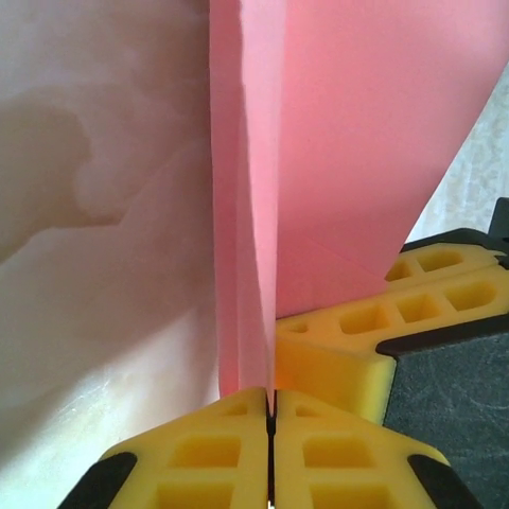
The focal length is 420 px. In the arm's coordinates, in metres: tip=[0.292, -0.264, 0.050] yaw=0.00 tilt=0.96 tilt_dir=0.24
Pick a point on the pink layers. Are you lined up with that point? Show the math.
Pink layers: pixel (361, 138)
Going straight down, the gripper lands at: (167, 363)
Offset right in the image: about 0.027 m
Offset up in the image: about 0.059 m
Image right, in the arm's axes = (cos(yaw), sin(yaw)) = (cos(0.00), sin(0.00)) = (1.000, 0.000)
Image up, in the arm's axes = (-sin(yaw), cos(yaw)) = (0.000, 1.000)
Move = offset right * image right + offset up * image up = 0.027 * (1.000, 0.000) + 0.059 * (0.000, 1.000) = (0.027, 0.059) m
Target = tip + move = (0.292, -0.264) + (0.027, 0.059) = (0.319, -0.205) m
Distance to move = sqrt(0.027^2 + 0.059^2) = 0.065 m
Lined up (within 0.02 m)? 0.065 >= 0.02, so no
